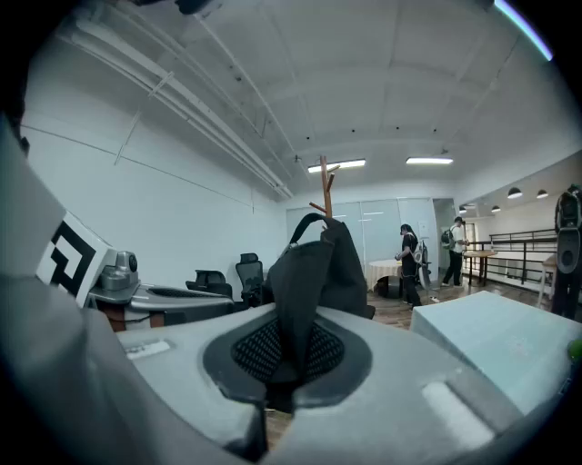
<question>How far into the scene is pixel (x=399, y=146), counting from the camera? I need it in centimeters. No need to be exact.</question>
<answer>I'd estimate 261 cm.</answer>
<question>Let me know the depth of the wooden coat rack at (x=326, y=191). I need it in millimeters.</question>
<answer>629 mm.</answer>
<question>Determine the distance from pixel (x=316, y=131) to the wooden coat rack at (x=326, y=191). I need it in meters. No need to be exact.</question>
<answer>I get 2.85 m.</answer>
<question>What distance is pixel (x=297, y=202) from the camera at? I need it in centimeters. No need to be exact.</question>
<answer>It's 398 cm away.</answer>
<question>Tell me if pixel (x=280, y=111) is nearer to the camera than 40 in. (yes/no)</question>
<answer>No</answer>
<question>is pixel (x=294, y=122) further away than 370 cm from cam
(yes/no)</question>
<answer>No</answer>
